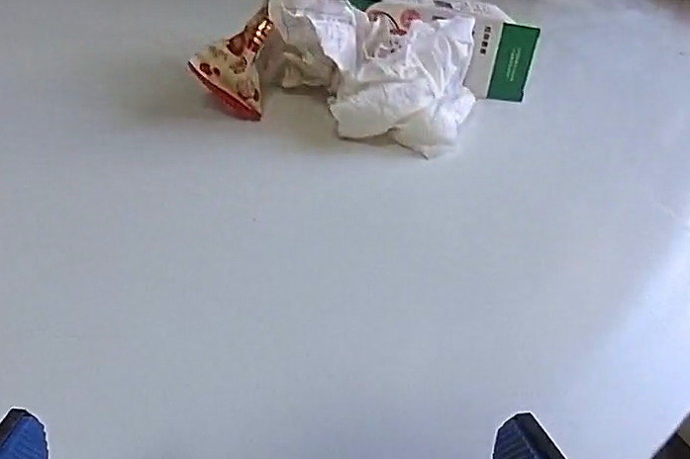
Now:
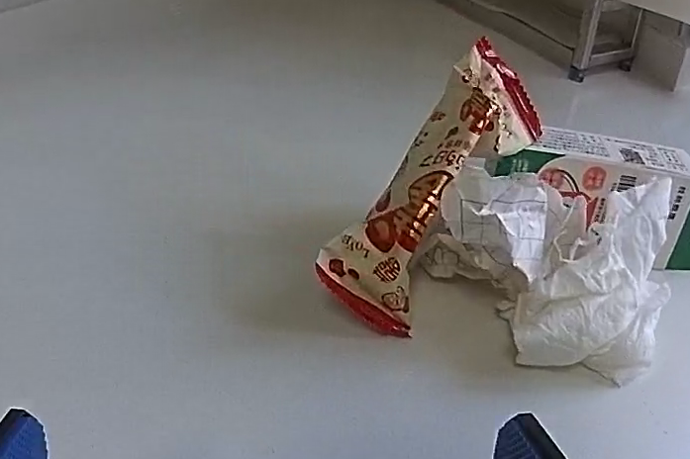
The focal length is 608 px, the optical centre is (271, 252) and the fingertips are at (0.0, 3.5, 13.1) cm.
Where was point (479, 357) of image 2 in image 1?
[313, 135]
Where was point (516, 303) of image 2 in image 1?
[337, 93]
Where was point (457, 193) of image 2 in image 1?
[278, 3]
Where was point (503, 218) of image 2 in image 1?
[314, 21]
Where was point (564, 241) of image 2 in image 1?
[370, 46]
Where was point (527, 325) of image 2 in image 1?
[340, 100]
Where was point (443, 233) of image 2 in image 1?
[286, 50]
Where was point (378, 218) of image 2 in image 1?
[236, 37]
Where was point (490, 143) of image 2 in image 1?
out of view
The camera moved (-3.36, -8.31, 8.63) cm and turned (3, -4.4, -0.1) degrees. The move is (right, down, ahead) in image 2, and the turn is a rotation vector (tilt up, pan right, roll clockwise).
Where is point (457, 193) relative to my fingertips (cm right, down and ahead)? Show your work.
Same point in image 1: (278, 3)
Lens distortion: too large to triangulate
Depth ≈ 18.4 cm
Right of the camera ≈ 5.9 cm
Down from the camera ≈ -1.9 cm
Offset = (right, down, depth) - fingertips = (5.9, -1.9, 18.4) - (0.0, 3.5, 13.1) = (5.9, -5.4, 5.3) cm
Would closing now pinch that exact spot? no
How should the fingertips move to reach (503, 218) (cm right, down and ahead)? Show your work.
Same point in image 1: (314, 21)
Lens distortion: too large to triangulate
Depth ≈ 18.5 cm
Right of the camera ≈ 7.5 cm
Down from the camera ≈ -1.1 cm
Offset = (right, down, depth) - fingertips = (7.5, -1.1, 18.5) - (0.0, 3.5, 13.1) = (7.5, -4.6, 5.4) cm
Would closing now pinch that exact spot? no
